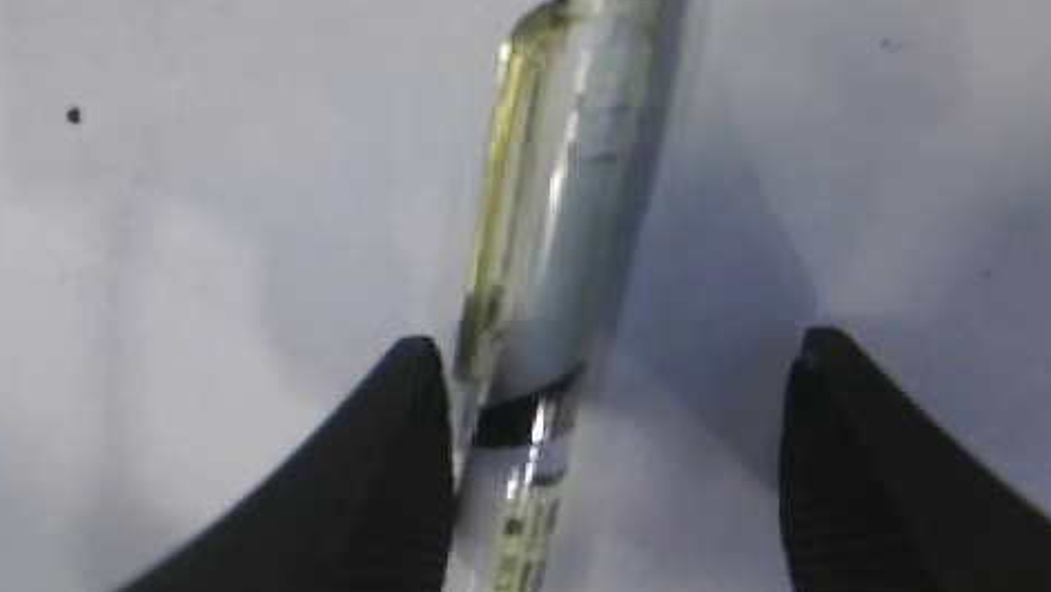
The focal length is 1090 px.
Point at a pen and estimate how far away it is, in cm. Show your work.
Pixel: (580, 56)
Opposite edges: (470, 275), (611, 296)
Span in the image = √((611 - 470)² + (296 - 275)²) = 143 px
Real span ≈ 1.6 cm
Distance = focal length × real span / span in the image = 1090 × 1.6 / 143 = 12.2 cm
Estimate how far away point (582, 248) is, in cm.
11.8
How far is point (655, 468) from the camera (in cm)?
12.4
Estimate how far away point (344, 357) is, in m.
0.129
